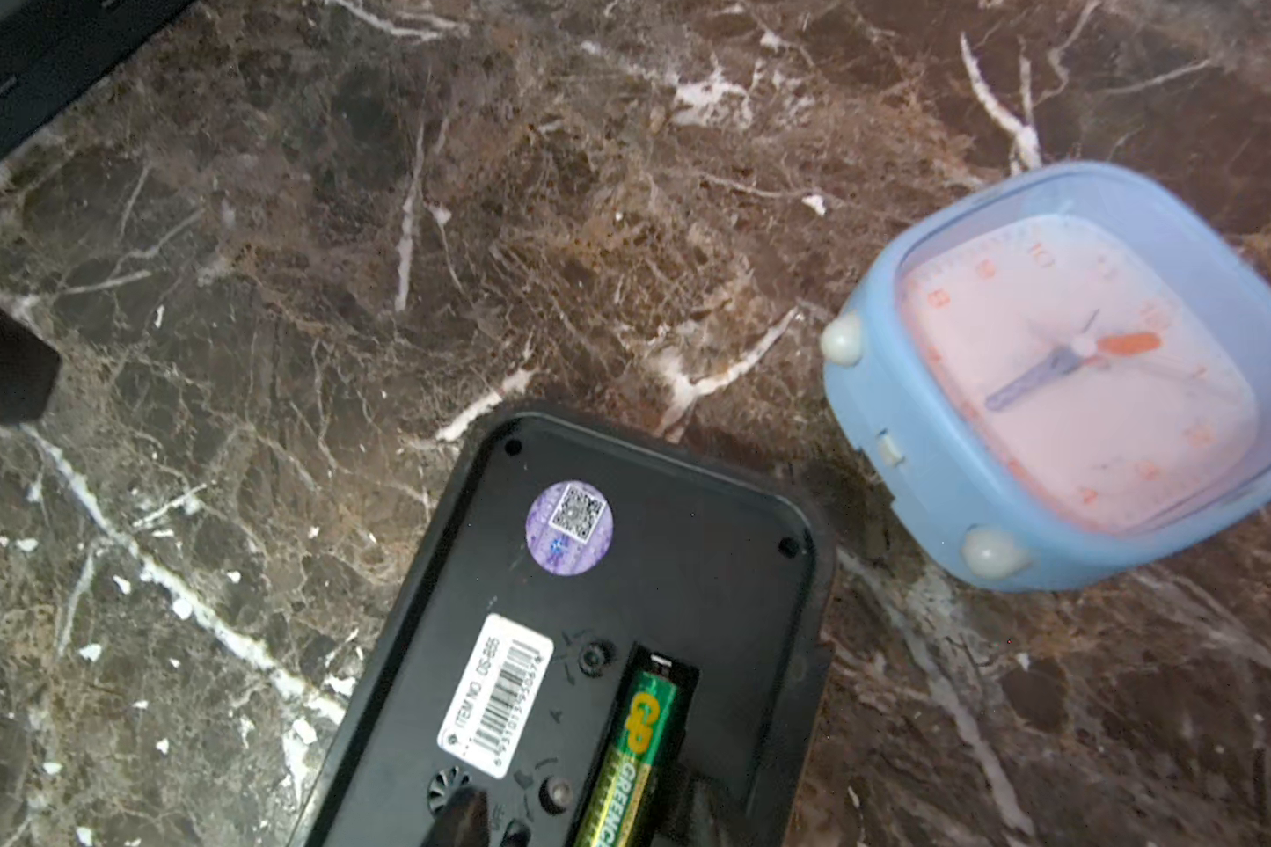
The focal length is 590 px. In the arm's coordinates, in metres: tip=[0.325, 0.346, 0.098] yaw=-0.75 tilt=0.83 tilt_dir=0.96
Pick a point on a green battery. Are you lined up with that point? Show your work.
Green battery: at (624, 783)
Where the gripper would land if lowered vertically: (615, 783)
Gap right in the picture ≈ 0.001 m
Gap up in the picture ≈ 0.000 m
Picture right, in the arm's axes = (cos(yaw), sin(yaw)) = (cos(-0.75), sin(-0.75)) = (0.732, -0.682)
Picture up, in the arm's axes = (-sin(yaw), cos(yaw)) = (0.682, 0.732)
Move = gap right × picture right + gap up × picture up = 0.001 × (0.732, -0.682) + 0.000 × (0.682, 0.732) = (0.001, -0.001) m
Target = tip + move = (0.325, 0.346) + (0.001, -0.001) = (0.326, 0.345) m
Distance to move = √(0.001² + (-0.001)²) = 0.001 m
Lined up (within 0.02 m)? 0.001 < 0.02, so yes
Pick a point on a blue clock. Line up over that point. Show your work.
Blue clock: at (1072, 369)
Where the gripper would land if lowered vertically: (615, 783)
Gap right in the picture ≈ 0.112 m
Gap up in the picture ≈ 0.088 m
Picture right, in the arm's axes = (cos(yaw), sin(yaw)) = (cos(-0.75), sin(-0.75)) = (0.732, -0.682)
Picture up, in the arm's axes = (-sin(yaw), cos(yaw)) = (0.682, 0.732)
Move = gap right × picture right + gap up × picture up = 0.112 × (0.732, -0.682) + 0.088 × (0.682, 0.732) = (0.142, -0.012) m
Target = tip + move = (0.325, 0.346) + (0.142, -0.012) = (0.467, 0.334) m
Distance to move = √(0.142² + (-0.012)²) = 0.143 m
Lined up before the move (within 0.02 m)? 0.143 ≥ 0.02, so no
